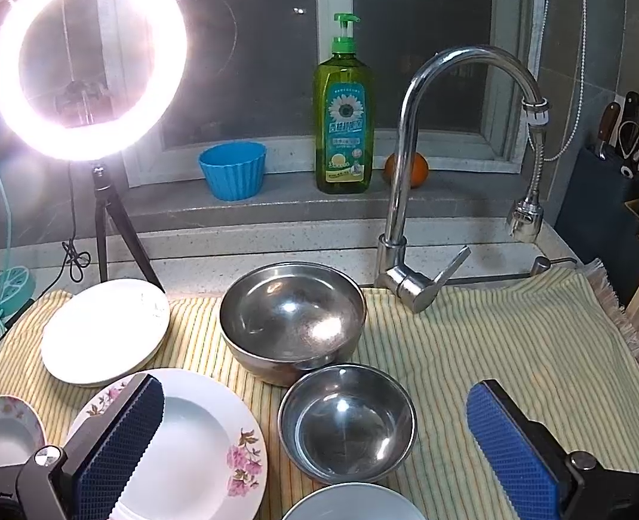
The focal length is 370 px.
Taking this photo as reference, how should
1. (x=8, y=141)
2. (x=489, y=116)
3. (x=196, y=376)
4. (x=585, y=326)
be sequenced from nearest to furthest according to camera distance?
1. (x=196, y=376)
2. (x=585, y=326)
3. (x=8, y=141)
4. (x=489, y=116)

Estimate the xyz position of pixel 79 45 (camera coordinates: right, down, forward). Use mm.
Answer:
(-375, -345, 416)

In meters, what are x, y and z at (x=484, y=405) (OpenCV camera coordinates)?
(0.049, 0.042, 0.094)

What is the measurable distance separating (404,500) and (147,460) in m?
0.23

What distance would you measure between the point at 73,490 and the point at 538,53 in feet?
2.60

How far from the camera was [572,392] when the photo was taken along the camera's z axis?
0.33 metres

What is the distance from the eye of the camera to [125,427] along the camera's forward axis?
0.08 meters

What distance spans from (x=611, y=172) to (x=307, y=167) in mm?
541

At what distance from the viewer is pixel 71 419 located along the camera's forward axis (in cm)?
30.6

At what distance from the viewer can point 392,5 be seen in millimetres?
521

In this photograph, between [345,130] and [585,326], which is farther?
[345,130]

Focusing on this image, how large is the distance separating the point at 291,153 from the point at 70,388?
1.694ft

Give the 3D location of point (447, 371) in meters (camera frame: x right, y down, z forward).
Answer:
(0.140, 0.120, 0.372)

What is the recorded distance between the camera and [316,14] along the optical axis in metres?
0.51

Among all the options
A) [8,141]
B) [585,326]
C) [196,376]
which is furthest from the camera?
[8,141]

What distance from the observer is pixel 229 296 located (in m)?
0.37

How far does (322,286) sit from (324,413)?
5.56 inches

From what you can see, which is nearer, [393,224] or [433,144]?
[393,224]

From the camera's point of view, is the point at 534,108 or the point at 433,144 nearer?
the point at 534,108

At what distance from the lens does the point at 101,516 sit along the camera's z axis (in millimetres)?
59

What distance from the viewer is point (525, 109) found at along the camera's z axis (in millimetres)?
354

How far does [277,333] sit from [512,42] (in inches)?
27.24

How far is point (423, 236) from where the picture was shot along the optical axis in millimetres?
610
